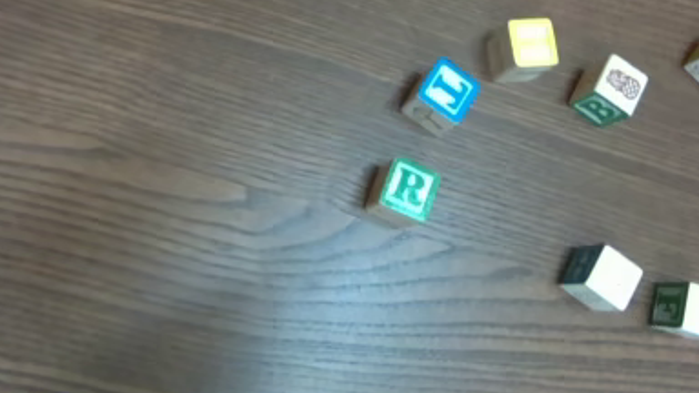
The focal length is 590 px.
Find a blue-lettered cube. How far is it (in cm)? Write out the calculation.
Position in the image: (437, 104)
Edge pixels: (422, 125), (463, 72)
Span in the image = √((463 - 422)² + (125 - 72)²) = 67 px
Physical span ≈ 3.9 cm
Depth = focal length · physical span / span in the image = 590 · 3.9 / 67 = 34.3 cm
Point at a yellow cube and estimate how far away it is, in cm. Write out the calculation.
Position in the image: (523, 42)
Edge pixels: (489, 55), (555, 45)
Span in the image = √((555 - 489)² + (55 - 45)²) = 67 px
Physical span ≈ 4.0 cm
Depth = focal length · physical span / span in the image = 590 · 4.0 / 67 = 35.2 cm
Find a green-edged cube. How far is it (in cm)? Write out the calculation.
Position in the image: (406, 184)
Edge pixels: (373, 181), (432, 205)
Span in the image = √((432 - 373)² + (205 - 181)²) = 64 px
Physical span ≈ 3.6 cm
Depth = focal length · physical span / span in the image = 590 · 3.6 / 64 = 33.2 cm
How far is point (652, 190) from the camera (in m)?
0.405
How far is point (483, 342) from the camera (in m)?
0.366
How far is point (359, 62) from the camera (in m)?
0.370
